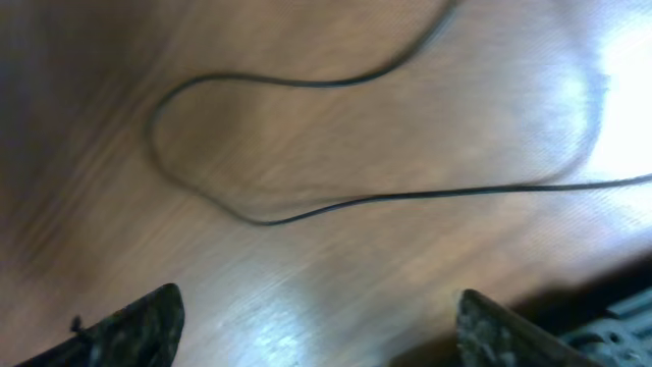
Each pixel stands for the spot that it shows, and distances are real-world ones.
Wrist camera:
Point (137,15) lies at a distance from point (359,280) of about 255mm.
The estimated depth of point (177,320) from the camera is 96mm.
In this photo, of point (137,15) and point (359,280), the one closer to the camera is point (137,15).
